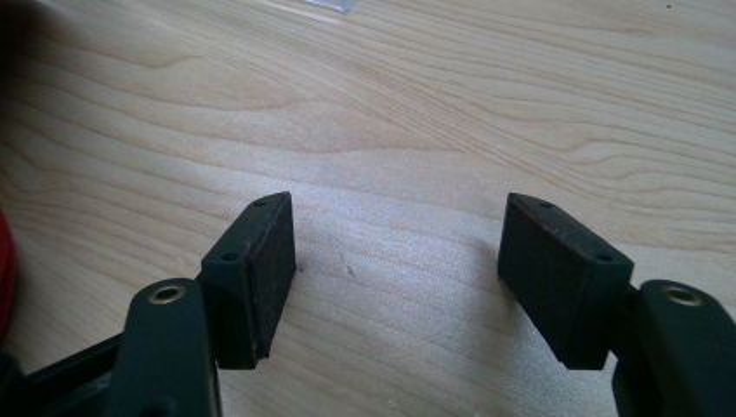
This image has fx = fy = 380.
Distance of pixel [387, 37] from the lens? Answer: 15.4 cm
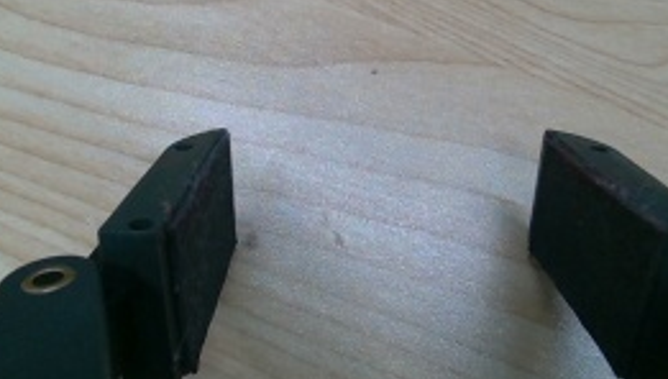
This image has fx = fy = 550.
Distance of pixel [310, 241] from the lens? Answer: 10.6 cm
